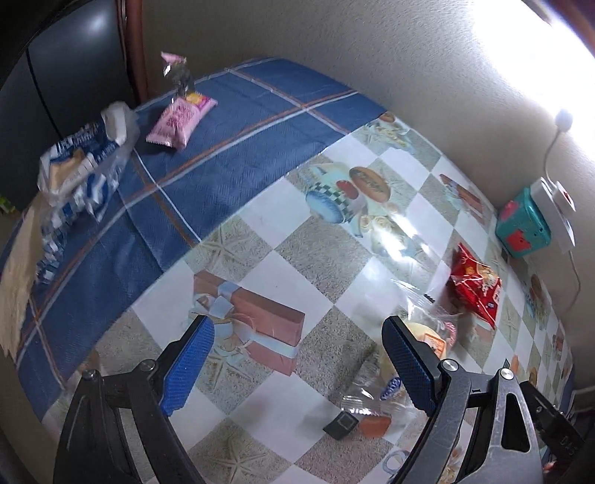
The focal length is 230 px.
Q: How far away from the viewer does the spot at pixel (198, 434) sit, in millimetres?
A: about 120 millimetres
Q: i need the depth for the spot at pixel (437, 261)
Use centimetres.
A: about 21.3 centimetres
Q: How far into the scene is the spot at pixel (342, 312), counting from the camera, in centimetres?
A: about 17.6 centimetres
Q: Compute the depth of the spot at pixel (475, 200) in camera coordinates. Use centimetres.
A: about 27.4 centimetres
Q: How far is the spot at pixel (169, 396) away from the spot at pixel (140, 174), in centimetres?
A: about 22.9 centimetres
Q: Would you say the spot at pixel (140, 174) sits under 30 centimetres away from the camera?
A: yes
